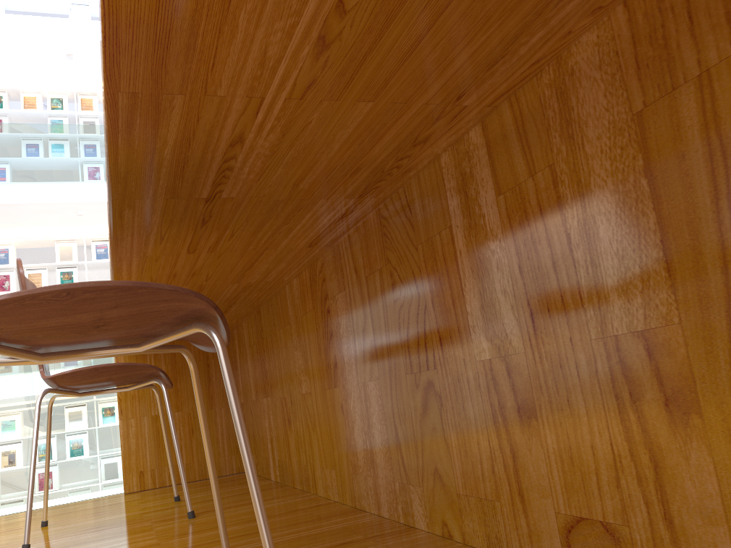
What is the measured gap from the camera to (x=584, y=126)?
2.14 feet

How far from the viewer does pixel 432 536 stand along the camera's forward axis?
1022 millimetres

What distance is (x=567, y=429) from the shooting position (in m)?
0.71

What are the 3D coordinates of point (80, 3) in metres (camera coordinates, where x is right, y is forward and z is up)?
(-3.96, 8.93, 3.77)

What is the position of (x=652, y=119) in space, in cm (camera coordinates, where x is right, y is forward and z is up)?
(26, 57, 14)

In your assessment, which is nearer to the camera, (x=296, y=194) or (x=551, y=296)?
(x=551, y=296)

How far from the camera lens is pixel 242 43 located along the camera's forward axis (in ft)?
1.88

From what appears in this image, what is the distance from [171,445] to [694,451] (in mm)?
2193

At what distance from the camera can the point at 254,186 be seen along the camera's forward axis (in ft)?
3.10

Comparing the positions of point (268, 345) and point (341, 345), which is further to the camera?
point (268, 345)

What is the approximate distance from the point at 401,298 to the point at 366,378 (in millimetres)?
246

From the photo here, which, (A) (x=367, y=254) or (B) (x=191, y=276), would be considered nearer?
(A) (x=367, y=254)

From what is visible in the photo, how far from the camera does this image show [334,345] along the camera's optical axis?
143 centimetres

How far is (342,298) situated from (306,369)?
1.19 ft

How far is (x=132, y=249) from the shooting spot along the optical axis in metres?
1.19

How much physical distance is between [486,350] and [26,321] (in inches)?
21.8

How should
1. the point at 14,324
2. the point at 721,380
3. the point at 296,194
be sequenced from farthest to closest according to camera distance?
the point at 296,194 > the point at 14,324 > the point at 721,380

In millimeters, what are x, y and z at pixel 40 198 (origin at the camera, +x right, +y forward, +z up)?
(-3547, 7005, 825)

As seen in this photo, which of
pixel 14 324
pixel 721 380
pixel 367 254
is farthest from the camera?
pixel 367 254

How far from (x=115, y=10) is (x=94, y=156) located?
7598mm

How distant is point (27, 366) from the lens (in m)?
2.35

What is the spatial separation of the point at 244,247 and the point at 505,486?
71 centimetres

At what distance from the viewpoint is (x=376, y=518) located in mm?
1226
